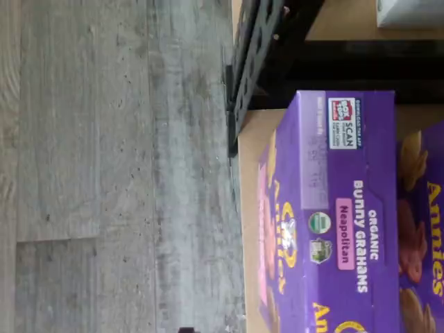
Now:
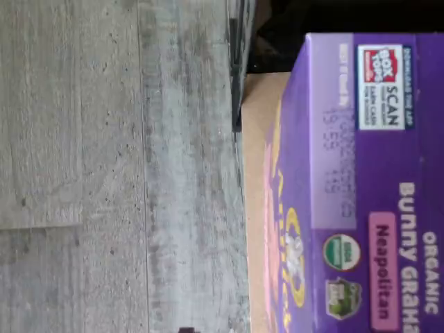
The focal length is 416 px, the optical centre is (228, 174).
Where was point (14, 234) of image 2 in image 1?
[38, 246]
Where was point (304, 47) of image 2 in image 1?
[295, 98]
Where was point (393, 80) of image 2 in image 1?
[349, 119]
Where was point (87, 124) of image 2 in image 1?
[104, 151]
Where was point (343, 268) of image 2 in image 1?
[320, 232]
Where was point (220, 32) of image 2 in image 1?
[217, 75]
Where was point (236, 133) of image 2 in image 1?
[231, 159]
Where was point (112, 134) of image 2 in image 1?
[125, 159]
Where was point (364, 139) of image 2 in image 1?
[333, 154]
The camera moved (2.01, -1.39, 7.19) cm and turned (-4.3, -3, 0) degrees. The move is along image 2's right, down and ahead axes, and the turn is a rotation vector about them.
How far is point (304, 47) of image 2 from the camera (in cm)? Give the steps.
In image 1: (295, 98)
Lens distortion: small
With the camera's turn undone = (295, 98) rotated by (4.3, 3, 0) degrees = (319, 64)
Parallax in y = 64 - 47 = 17 px
Pixels from centre = 64 - 174 = -110 px
Depth = (focal length × move down - pixels from centre × move ahead) / parallax = (416 × (-1.39) - (-110) × 7.19) / 17 = (-578.24 - (-790.9)) / 17 = 212.66 / 17 = 12.5 cm
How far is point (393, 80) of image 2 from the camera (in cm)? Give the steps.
In image 1: (349, 119)
Lens distortion: small
With the camera's turn undone = (349, 119) rotated by (4.3, 3, 0) degrees = (375, 86)
Parallax in x = 375 - 393 = -18 px
Pixels from centre = 375 - 228 = 147 px
Depth = (focal length × move right - pixels from centre × move ahead) / parallax = (416 × 2.01 - 147 × 7.19) / (-18) = (836.16 - 1056.93) / (-18) = -220.77 / (-18) = 12.3 cm
